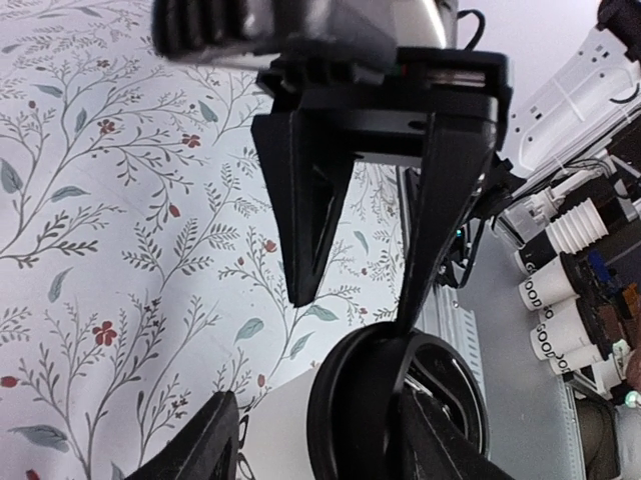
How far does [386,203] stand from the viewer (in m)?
0.423

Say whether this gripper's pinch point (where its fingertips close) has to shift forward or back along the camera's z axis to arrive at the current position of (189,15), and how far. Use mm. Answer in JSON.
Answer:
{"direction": "back", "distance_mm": 46}

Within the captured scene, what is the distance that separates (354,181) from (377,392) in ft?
1.083

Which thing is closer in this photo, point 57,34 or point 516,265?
point 57,34

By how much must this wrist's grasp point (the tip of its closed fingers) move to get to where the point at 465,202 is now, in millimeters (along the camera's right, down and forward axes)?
(46, -62, 8)

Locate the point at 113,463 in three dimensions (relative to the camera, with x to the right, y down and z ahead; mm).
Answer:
(-102, 114, 123)

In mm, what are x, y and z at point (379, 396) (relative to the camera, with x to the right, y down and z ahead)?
(18, 47, 92)

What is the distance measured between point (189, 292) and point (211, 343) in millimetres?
35

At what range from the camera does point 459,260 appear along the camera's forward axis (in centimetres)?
47.2

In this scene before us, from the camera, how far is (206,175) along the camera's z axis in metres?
0.266

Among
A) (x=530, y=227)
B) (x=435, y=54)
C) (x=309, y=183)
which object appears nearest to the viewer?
(x=435, y=54)

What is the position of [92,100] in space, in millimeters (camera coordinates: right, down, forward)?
(-188, -113, 228)

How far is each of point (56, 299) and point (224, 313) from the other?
0.107 meters

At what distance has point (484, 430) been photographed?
113 mm

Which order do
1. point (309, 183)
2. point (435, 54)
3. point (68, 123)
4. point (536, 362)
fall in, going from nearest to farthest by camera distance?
point (435, 54), point (309, 183), point (68, 123), point (536, 362)

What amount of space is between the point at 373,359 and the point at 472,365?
314 mm

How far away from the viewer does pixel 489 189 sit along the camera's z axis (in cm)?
35.8

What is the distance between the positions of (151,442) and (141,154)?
0.659 feet

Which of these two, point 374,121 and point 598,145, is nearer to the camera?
point 374,121

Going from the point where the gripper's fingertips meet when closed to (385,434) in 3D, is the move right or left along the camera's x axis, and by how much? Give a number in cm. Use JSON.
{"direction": "right", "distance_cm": 1.8}

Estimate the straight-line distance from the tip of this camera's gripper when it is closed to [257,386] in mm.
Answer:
120

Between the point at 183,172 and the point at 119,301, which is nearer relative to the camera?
the point at 119,301

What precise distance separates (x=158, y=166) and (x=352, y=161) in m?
0.156

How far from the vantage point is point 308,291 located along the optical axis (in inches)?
5.82

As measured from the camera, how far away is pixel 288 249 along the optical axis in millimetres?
134

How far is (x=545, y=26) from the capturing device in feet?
1.368

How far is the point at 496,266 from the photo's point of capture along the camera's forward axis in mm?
565
